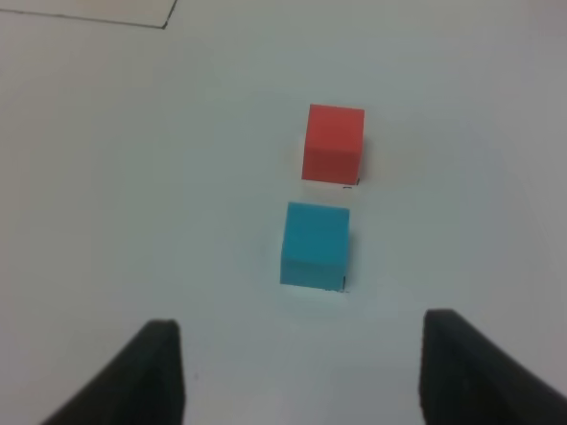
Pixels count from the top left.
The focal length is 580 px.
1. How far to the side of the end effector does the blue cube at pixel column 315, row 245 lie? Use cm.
For the blue cube at pixel column 315, row 245: 2.8 cm to the right.
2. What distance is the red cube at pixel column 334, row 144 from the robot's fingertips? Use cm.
About 29.9 cm straight-line.
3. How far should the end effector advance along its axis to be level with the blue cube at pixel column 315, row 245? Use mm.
About 227 mm, forward only.
